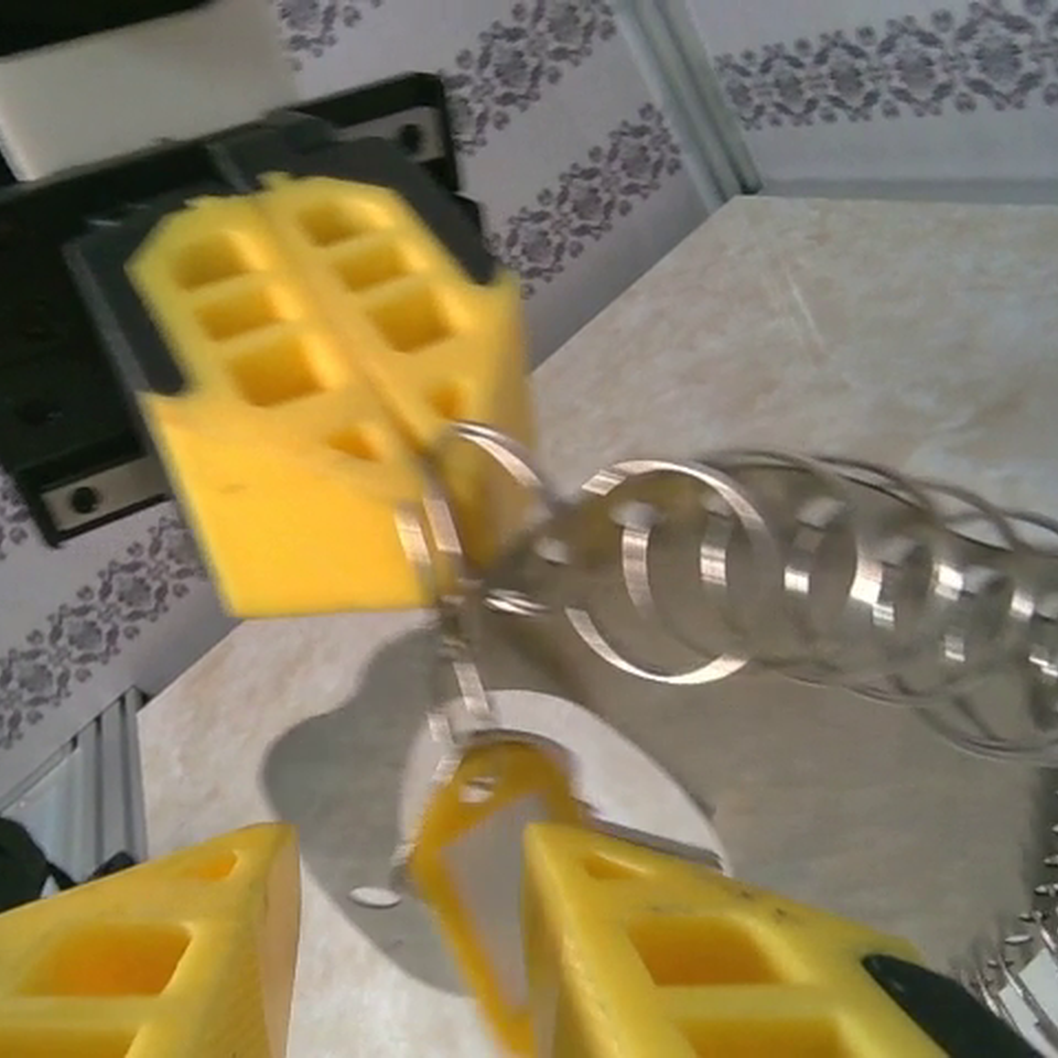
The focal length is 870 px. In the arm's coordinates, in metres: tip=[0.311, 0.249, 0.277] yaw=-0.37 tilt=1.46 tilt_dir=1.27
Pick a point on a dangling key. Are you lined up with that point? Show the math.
Dangling key: pixel (477, 849)
Spot straight below the gripper: (455, 904)
Offset right in the picture: about 0.004 m
Offset up in the picture: about 0.005 m
Picture right, in the arm's axes = (cos(yaw), sin(yaw)) = (cos(-0.37), sin(-0.37)) = (0.932, -0.362)
Picture up, in the arm's axes = (-sin(yaw), cos(yaw)) = (0.362, 0.932)
Move = offset right * picture right + offset up * picture up = 0.004 * (0.932, -0.362) + 0.005 * (0.362, 0.932) = (0.006, 0.003) m
Target = tip + move = (0.311, 0.249) + (0.006, 0.003) = (0.317, 0.252) m
Distance to move = sqrt(0.006^2 + 0.003^2) = 0.007 m
Lined up (within 0.02 m)? 0.007 < 0.02, so yes
